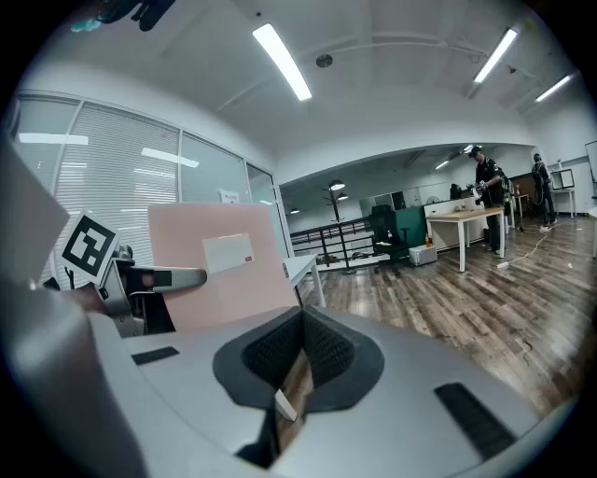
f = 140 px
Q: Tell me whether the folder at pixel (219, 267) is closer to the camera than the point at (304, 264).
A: yes
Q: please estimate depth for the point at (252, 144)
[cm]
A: approximately 228.1 centimetres
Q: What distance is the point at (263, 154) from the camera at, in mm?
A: approximately 2620 millimetres
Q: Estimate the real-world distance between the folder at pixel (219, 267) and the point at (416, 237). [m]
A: approximately 2.997 metres
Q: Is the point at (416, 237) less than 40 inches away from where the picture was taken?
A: no
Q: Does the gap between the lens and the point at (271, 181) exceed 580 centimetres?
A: no
